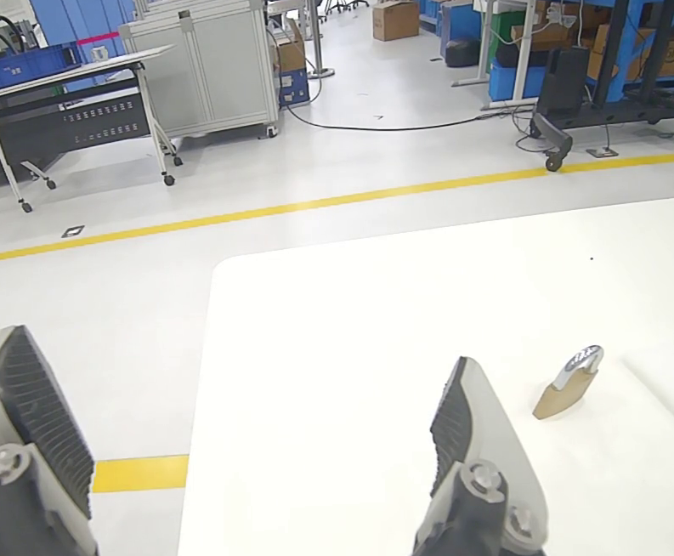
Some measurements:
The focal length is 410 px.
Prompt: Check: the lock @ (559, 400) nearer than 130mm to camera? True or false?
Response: False

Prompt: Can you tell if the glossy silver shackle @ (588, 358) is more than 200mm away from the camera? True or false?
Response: True

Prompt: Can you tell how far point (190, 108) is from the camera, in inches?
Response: Roughly 119in.

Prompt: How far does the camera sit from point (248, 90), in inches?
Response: Maybe 119in.

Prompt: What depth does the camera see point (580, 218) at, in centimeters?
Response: 54cm.

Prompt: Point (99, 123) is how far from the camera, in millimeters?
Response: Roughly 2562mm from the viewpoint.

